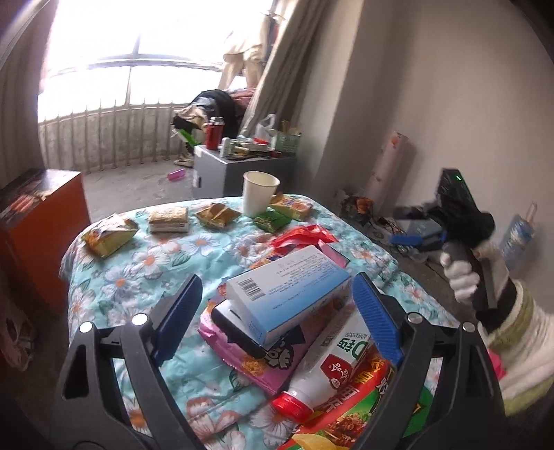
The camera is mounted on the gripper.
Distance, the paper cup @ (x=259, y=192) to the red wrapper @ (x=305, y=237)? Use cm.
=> about 13.5 centimeters
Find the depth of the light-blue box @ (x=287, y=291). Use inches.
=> about 8.1 inches
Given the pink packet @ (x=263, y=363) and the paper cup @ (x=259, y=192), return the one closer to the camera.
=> the pink packet
